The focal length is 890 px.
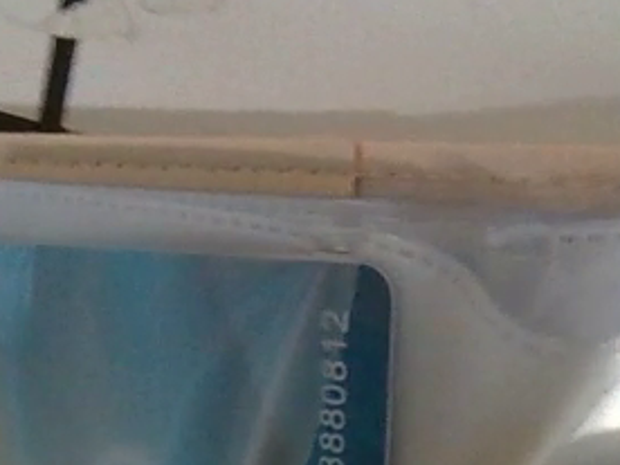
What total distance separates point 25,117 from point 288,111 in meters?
0.037

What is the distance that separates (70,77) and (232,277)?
3.7cm

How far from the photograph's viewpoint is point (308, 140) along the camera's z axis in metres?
0.103

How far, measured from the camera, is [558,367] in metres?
0.087

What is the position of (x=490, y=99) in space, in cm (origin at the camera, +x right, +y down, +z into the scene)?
(1.9, -1.4, 9.6)

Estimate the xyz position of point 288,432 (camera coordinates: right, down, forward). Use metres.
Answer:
(-0.002, 0.021, 0.093)

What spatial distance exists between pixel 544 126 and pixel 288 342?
34 mm

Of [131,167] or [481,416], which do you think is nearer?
[481,416]

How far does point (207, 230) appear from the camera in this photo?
0.100 m

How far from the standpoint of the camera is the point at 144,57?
111mm

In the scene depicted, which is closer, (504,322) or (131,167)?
(504,322)

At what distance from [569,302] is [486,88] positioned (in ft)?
0.080

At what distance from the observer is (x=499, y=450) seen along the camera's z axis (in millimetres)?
89

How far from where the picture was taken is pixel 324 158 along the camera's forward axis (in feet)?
0.335

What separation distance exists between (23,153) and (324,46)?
0.042 m

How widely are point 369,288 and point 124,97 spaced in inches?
1.65

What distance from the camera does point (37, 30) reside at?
11.6cm

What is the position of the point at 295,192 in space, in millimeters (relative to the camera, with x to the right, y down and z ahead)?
(-2, -4, 102)

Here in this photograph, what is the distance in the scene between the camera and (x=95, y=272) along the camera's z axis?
0.103 m

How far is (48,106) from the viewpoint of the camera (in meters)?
0.116
